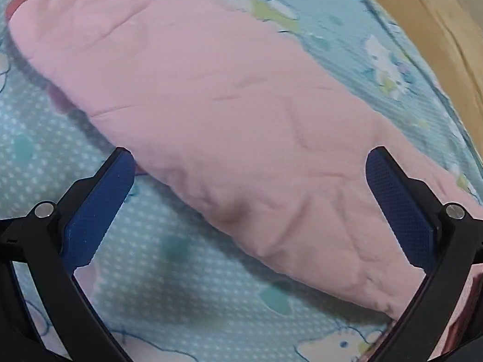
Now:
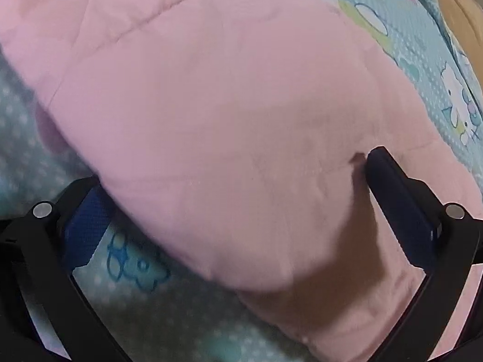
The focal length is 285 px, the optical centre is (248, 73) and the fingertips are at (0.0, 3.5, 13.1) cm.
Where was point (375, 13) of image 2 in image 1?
[287, 4]
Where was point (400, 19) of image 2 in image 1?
[315, 4]
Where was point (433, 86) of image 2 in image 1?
[349, 53]
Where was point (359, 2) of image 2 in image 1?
out of view
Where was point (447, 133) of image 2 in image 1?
[368, 91]
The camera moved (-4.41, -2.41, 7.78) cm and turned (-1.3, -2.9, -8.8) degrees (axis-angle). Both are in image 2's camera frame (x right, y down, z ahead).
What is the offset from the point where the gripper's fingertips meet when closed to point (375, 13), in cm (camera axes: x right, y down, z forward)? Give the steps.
Match in image 1: (287, 4)
Lens distortion: too large to triangulate
Depth ≈ 24.6 cm
Right of the camera ≈ 12.0 cm
Down from the camera ≈ -5.7 cm
Offset = (right, down, depth) - fingertips = (12.0, -5.7, 24.6) - (0.0, 3.5, 13.1) = (12.0, -9.2, 11.5) cm
Would closing now pinch that exact spot? no
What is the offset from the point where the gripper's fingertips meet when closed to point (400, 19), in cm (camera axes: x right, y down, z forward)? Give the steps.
Match in image 1: (315, 4)
Lens distortion: too large to triangulate
Depth ≈ 27.2 cm
Right of the camera ≈ 16.3 cm
Down from the camera ≈ -5.8 cm
Offset = (right, down, depth) - fingertips = (16.3, -5.8, 27.2) - (0.0, 3.5, 13.1) = (16.3, -9.3, 14.1) cm
Would closing now pinch that exact spot? no
